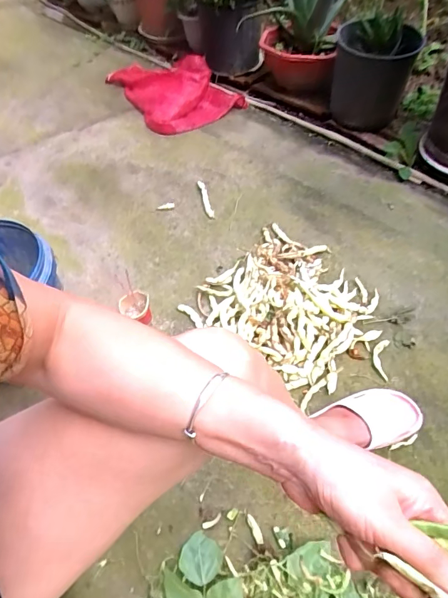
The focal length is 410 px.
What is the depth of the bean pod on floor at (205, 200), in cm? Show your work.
Edges: (198, 180), (212, 219)
Physical size ≈ 11.9 cm
Apparent size = √((212 − 198)² + (219 − 180)²) = 41 px
Depth = focal length × physical size / apparent size = 410 × 11.9 / 41 = 119.0 cm
